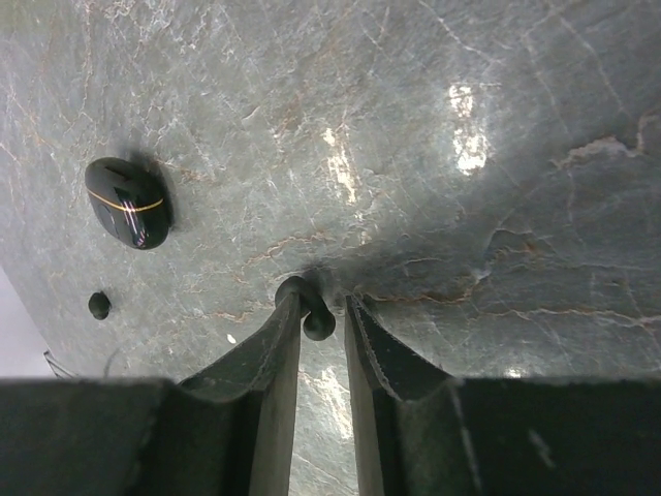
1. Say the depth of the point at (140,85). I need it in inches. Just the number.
7.1
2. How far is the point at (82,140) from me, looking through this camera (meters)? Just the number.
0.246
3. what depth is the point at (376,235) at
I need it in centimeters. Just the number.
13.1
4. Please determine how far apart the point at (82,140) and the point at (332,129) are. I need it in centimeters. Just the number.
19.7
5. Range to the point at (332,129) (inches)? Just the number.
4.9
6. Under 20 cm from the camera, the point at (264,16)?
Yep.
